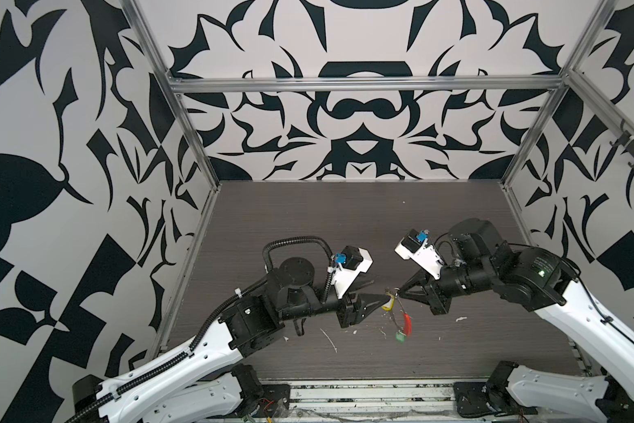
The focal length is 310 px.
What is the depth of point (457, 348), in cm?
83.6
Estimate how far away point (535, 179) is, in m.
1.100
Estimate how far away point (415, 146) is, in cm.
117.1
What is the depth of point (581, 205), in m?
0.880
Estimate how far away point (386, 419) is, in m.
0.729
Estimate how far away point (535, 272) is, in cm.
43.2
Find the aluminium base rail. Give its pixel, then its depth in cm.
(311, 401), 76.2 cm
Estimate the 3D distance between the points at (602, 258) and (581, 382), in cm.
44.0
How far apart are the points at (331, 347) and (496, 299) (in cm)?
51.2
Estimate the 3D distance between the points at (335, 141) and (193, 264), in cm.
64.6
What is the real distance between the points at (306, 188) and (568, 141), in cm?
90.2
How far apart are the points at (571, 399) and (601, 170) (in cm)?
60.0
